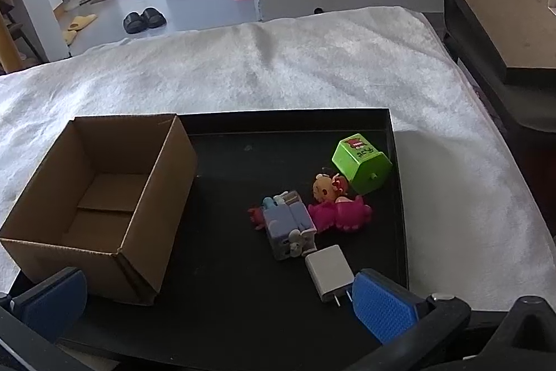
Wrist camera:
### What does the green toy house measure across?
approx. 2.0 inches

### How far apart are the green toy house located at (362, 161) and the white charger plug located at (328, 271) in real space, point to point?
approx. 4.8 inches

